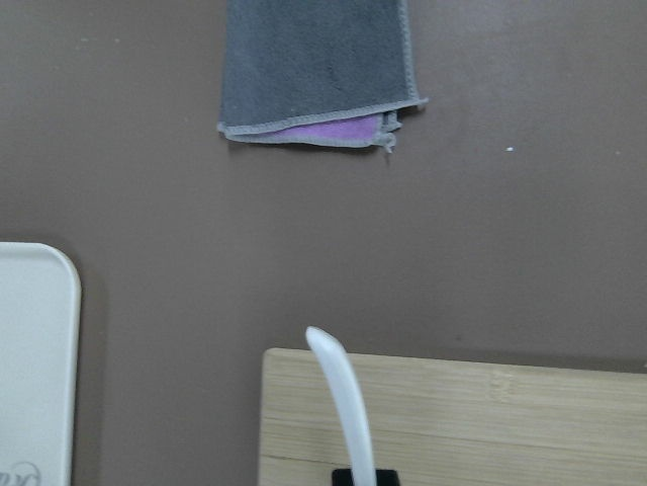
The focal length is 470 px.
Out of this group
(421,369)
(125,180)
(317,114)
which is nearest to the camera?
(421,369)

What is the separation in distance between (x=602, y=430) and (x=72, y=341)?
33.3 cm

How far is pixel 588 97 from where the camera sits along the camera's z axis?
11.03 inches

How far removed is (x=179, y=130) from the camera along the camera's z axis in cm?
32.4

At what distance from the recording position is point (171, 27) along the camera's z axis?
33.0cm

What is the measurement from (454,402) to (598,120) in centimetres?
18.7

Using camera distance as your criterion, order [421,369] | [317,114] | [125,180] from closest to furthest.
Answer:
[421,369], [317,114], [125,180]

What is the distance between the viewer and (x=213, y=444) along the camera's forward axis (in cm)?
30.2

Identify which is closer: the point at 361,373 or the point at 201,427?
the point at 361,373

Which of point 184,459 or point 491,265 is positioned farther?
point 184,459

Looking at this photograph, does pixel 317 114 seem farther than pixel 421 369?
Yes

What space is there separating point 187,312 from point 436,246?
169 millimetres

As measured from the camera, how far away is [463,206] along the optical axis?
28.8 cm

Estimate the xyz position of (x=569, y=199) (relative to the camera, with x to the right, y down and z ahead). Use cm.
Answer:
(14.6, -2.5, 27.7)

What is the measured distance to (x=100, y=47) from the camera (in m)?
0.339

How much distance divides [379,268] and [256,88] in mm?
144

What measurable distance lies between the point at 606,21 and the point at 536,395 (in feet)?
0.742

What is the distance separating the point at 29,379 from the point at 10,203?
12.8cm

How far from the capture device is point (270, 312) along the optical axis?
304mm

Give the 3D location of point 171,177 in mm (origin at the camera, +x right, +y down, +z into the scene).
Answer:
(-105, -44, 322)

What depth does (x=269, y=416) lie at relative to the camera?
280mm

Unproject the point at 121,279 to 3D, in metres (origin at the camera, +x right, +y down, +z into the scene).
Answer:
(-0.139, 0.027, 0.322)

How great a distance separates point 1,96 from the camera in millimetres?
349
